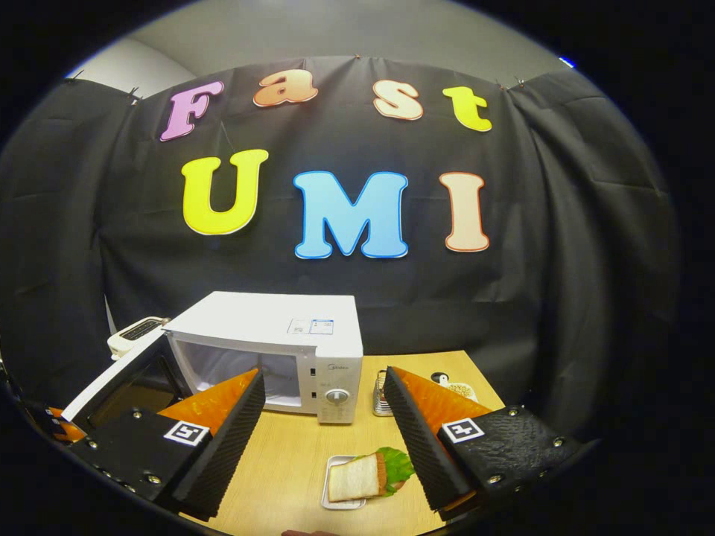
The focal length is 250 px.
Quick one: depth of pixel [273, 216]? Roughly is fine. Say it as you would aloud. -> Sixty-eight centimetres
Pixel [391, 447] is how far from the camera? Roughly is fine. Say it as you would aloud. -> Thirty-six centimetres
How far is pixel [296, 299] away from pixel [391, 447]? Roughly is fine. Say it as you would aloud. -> Forty-nine centimetres
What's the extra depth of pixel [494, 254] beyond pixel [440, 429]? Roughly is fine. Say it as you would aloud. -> Sixty-nine centimetres
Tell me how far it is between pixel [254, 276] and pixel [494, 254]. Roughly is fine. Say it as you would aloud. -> Eighty-four centimetres
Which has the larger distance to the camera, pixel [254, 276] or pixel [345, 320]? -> Pixel [254, 276]
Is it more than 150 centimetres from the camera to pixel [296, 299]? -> No
